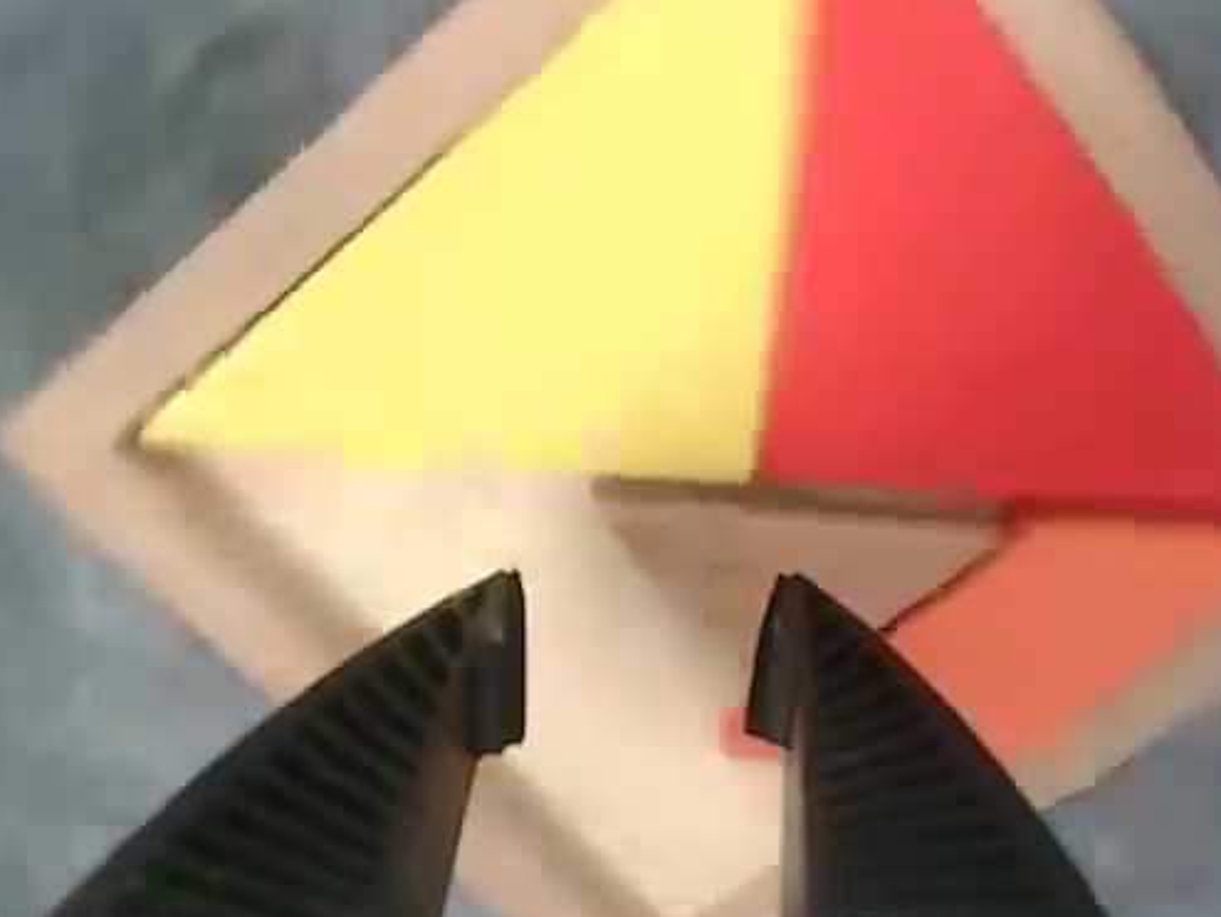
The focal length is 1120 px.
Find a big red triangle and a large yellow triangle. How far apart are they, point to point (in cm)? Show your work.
Big red triangle: at (984, 342), depth: about 13.3 cm
Large yellow triangle: at (557, 305), depth: about 13.0 cm
Difference across the image: about 5.1 cm
Depth difference = 13.3 - 13.0 = 0.3 cm
Total distance = sqrt(difference across the image^2 + depth difference^2) = sqrt(5.1^2 + 0.3^2) = 5.1 cm
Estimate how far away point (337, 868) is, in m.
0.085
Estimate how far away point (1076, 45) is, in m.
0.125
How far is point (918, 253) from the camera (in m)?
0.130
